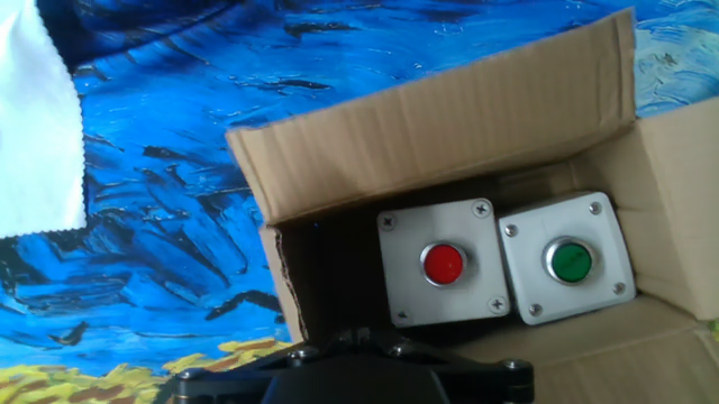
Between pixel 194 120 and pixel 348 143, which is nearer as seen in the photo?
pixel 348 143

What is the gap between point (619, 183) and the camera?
314mm

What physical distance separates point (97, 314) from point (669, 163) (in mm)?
441

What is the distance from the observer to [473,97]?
247 millimetres

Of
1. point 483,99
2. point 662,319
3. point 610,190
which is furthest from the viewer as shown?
point 610,190

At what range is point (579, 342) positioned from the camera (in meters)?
0.282

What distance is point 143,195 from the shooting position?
0.440 meters

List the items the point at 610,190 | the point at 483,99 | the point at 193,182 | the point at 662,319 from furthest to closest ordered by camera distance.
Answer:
the point at 193,182 > the point at 610,190 > the point at 662,319 > the point at 483,99

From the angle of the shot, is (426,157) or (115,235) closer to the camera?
(426,157)

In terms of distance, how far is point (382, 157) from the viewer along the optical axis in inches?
10.30

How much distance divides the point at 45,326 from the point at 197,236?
0.515 feet

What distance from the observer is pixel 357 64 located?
1.389 ft

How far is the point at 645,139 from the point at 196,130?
0.338 meters

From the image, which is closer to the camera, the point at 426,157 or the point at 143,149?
the point at 426,157

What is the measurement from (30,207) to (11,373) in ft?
0.481

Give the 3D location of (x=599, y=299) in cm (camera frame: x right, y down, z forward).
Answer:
(14.9, 6.4, 32.2)

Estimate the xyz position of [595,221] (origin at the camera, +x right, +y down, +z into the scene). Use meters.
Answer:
(0.146, 0.015, 0.321)

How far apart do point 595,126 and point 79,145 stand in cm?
41.3

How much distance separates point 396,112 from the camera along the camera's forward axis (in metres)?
0.248

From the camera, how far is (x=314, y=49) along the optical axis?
428mm

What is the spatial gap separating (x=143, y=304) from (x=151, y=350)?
39 mm

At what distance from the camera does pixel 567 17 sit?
1.329 feet

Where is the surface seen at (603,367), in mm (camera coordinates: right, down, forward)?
(121, 85, 256)
